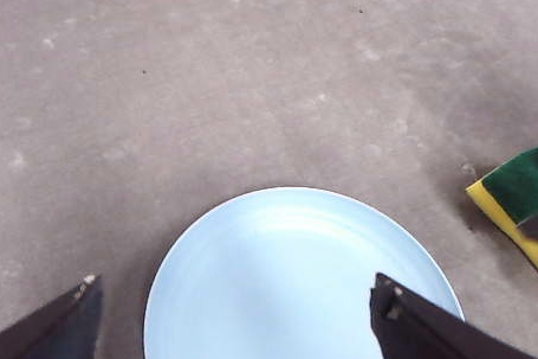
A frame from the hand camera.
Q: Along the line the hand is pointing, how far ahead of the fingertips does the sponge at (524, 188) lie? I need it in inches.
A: 10.1 inches
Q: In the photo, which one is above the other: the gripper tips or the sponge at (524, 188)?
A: The sponge at (524, 188)
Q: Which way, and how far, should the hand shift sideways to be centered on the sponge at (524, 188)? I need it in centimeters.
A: Right by 21.1 centimeters
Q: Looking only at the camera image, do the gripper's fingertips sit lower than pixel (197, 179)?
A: Yes
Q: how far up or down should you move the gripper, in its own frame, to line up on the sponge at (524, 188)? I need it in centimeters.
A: Down by 7.0 centimeters
